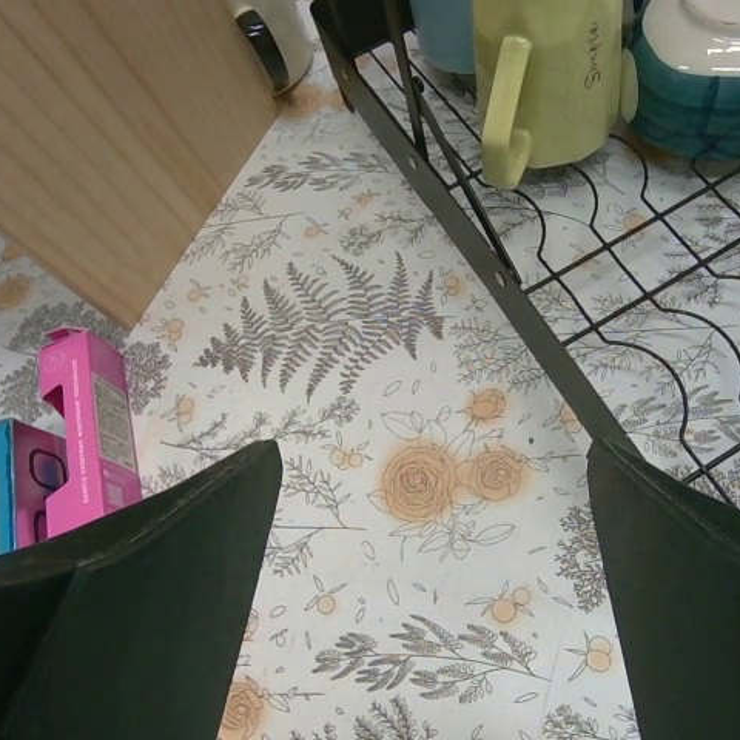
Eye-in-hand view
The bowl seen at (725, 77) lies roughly 0.276 m from the fingertips.
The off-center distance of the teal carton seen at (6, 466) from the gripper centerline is 0.223 m to the left.
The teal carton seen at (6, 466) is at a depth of 0.312 m.
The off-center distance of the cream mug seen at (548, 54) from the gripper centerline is 0.055 m to the right.
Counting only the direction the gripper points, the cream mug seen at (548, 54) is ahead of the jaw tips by 0.230 m.
